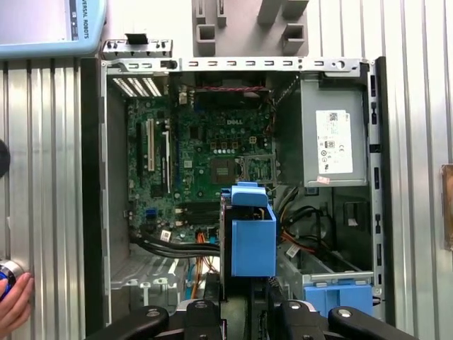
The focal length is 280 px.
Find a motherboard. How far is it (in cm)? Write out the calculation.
Pixel: (192, 148)
Edges: (128, 167), (275, 166)
Apparent span = sqrt((275 - 128)^2 + (167 - 166)^2) = 147 px
True span: about 24.5 cm
Distance from the camera = focal length * true span / apparent span = 280 * 24.5 / 147 = 46.7 cm
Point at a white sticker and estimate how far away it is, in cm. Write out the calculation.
Pixel: (333, 122)
Edges: (332, 110), (336, 172)
Apparent span = sqrt((336 - 332)^2 + (172 - 110)^2) = 62 px
True span: about 7.7 cm
Distance from the camera = focal length * true span / apparent span = 280 * 7.7 / 62 = 34.8 cm
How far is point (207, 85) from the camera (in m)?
0.34
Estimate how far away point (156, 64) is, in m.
0.32
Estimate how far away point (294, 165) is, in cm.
37.5
